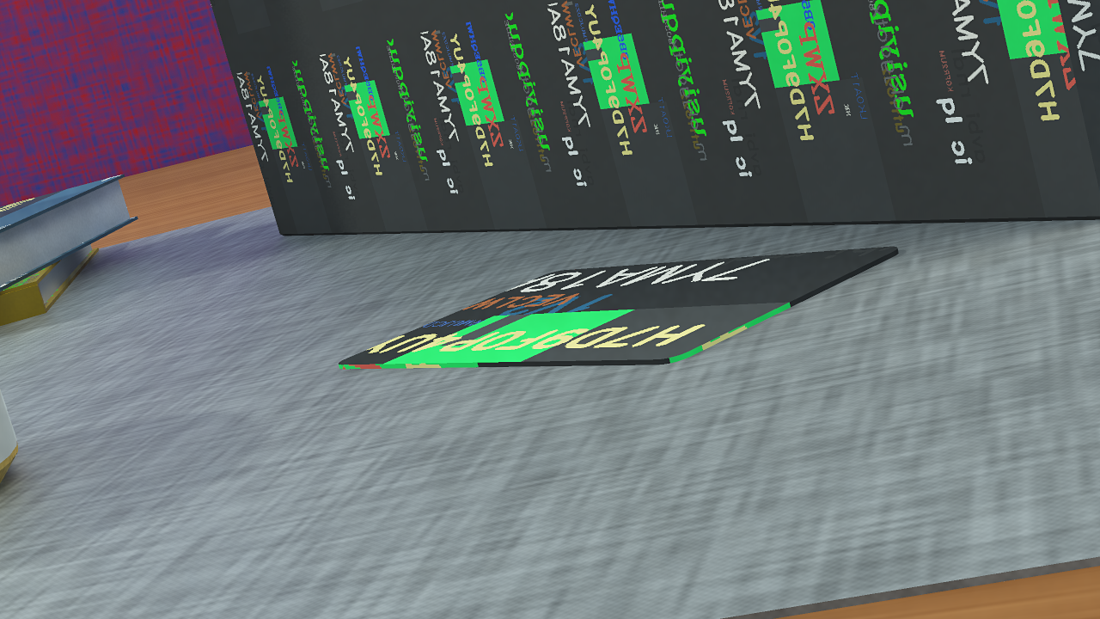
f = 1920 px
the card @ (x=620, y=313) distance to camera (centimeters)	31.0
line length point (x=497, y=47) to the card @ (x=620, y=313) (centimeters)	12.5
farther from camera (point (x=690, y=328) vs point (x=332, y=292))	point (x=332, y=292)
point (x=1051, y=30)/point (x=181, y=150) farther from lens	point (x=181, y=150)
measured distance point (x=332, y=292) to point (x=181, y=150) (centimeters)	65.6
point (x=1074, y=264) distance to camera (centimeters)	26.3
